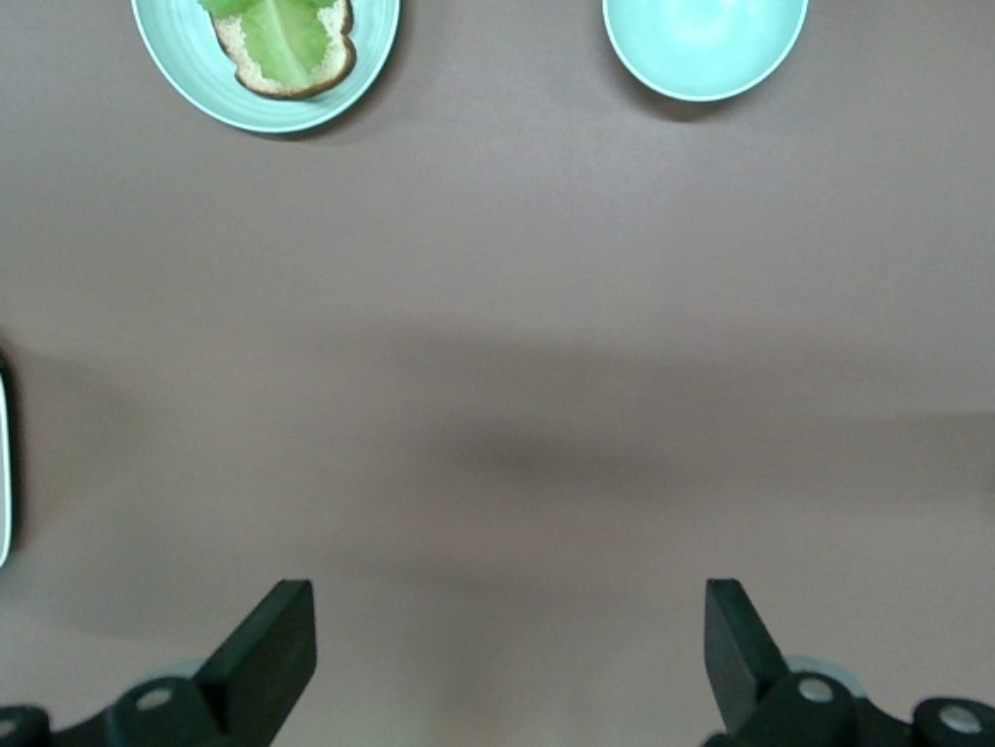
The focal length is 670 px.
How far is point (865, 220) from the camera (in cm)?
50.9
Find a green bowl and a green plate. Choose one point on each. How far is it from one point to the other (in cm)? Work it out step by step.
Green bowl: at (703, 0), depth ≈ 47.7 cm
Green plate: at (173, 23), depth ≈ 49.2 cm
Difference across the image ≈ 39.2 cm
Depth difference = 49.2 − 47.7 = 1.5 cm
Straight-line distance = √(difference across the image² + depth difference²) = √(39.2² + 1.5²) = 39.2 cm
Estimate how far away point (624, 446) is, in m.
0.553
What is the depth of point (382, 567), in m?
0.586
